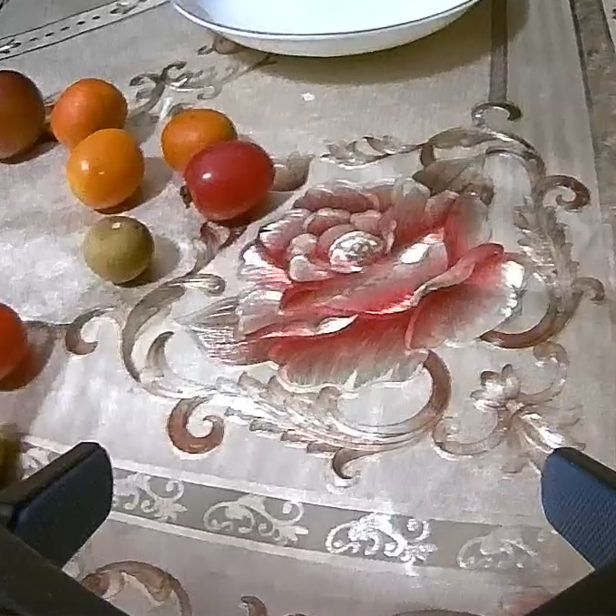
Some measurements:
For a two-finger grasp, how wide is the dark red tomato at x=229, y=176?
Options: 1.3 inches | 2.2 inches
1.3 inches
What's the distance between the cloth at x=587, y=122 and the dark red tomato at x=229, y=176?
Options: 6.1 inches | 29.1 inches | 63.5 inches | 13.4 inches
6.1 inches
